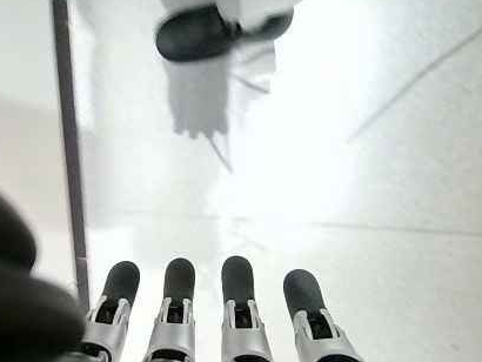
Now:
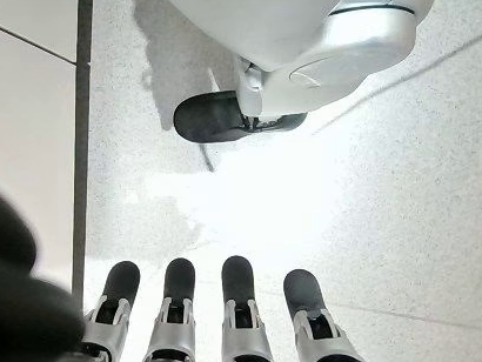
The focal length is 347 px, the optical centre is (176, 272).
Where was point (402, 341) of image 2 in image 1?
[419, 258]
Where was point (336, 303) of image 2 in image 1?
[345, 225]
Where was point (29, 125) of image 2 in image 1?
[5, 46]
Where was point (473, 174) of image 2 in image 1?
[481, 62]
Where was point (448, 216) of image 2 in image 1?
[459, 113]
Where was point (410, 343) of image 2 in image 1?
[429, 260]
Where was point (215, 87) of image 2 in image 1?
[197, 3]
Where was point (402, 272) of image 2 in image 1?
[414, 181]
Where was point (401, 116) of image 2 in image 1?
[397, 7]
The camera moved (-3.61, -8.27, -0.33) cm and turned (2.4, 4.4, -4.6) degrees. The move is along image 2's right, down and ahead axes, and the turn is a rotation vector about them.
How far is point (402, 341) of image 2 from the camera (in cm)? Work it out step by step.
Same point in image 1: (419, 258)
Lens distortion: small
Without the rotation = (419, 258) rotated by (-2.4, -4.4, 4.6) degrees = (381, 290)
Shift in y = 290 - 341 = -51 px
Pixels from centre = 290 - 272 = 18 px
Depth = (focal length * move down - pixels from centre * move ahead) / shift = (347 * (-8.27) - 18 * (-0.33)) / (-51) = (-2869.69 - (-5.94)) / (-51) = -2863.75 / (-51) = 56.2 cm
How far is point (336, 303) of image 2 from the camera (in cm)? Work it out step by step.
Same point in image 1: (345, 225)
Lens distortion: small
Without the rotation = (345, 225) rotated by (-2.4, -4.4, 4.6) degrees = (315, 253)
Shift in y = 253 - 303 = -50 px
Pixels from centre = 253 - 272 = -19 px
Depth = (focal length * move down - pixels from centre * move ahead) / shift = (347 * (-8.27) - (-19) * (-0.33)) / (-50) = (-2869.69 - 6.27) / (-50) = -2875.96 / (-50) = 57.5 cm
